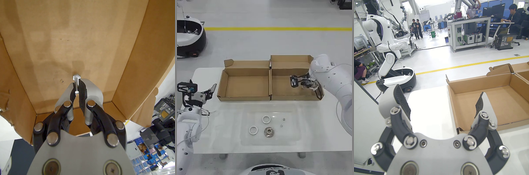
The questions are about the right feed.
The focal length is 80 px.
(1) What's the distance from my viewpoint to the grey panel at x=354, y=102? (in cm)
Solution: Close to 38.5 centimetres.
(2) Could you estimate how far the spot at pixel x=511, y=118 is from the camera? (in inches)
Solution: Approximately 10.8 inches.
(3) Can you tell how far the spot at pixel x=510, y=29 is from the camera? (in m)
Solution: Its depth is about 2.493 metres.
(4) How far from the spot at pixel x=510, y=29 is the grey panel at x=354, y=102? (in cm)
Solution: Straight line: 404.9 centimetres.
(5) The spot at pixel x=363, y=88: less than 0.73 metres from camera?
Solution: Yes
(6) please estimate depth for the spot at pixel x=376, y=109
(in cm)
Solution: Somewhere near 50.5 centimetres.
